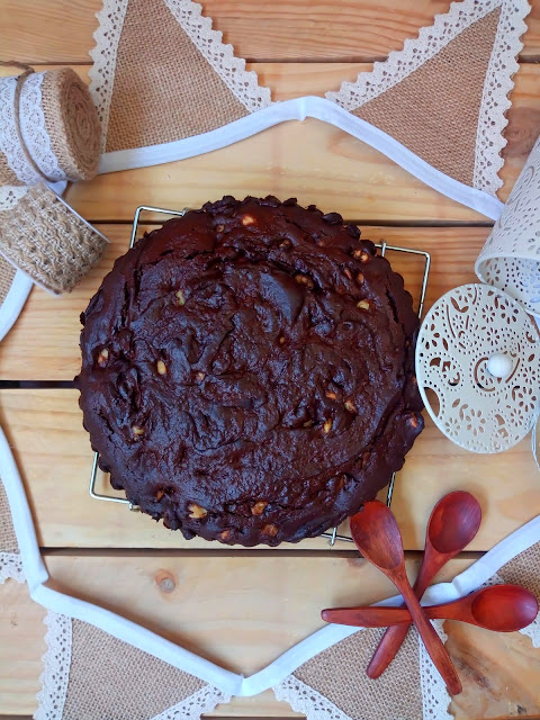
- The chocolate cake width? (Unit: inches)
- approx. 9.2 inches
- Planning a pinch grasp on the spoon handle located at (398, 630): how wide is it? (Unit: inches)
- approx. 0.4 inches
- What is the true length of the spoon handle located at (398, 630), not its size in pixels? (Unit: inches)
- approx. 4.0 inches
